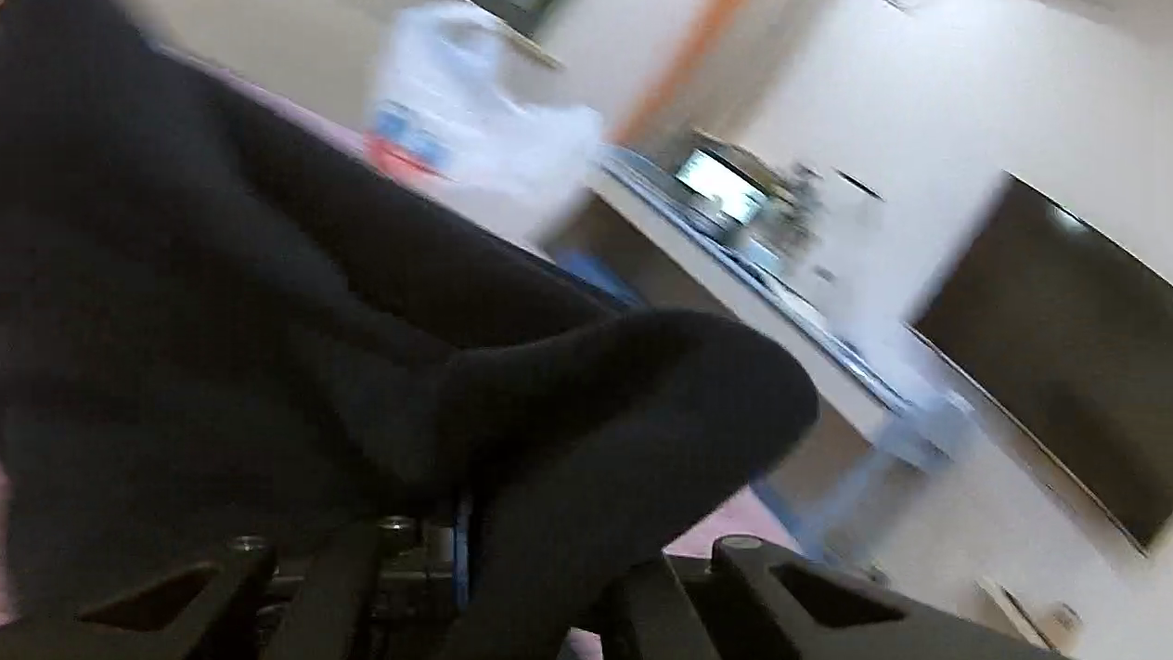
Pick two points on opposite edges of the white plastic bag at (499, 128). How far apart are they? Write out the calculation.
Real size ~ 39.3 cm
Edges: (380, 62), (590, 178)
Size in the image = sqrt((590 - 380)**2 + (178 - 62)**2) = 240 px
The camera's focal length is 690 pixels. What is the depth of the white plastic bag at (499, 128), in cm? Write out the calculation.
Distance from the camera = focal length * real size / size in the image = 690 * 39.3 / 240 = 113.0 cm
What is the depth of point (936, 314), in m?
1.619
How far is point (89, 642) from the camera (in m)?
0.063
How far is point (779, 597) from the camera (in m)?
0.077
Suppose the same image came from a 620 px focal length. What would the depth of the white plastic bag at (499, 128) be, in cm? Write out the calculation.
Distance from the camera = focal length * real size / size in the image = 620 * 39.3 / 240 = 101.5 cm
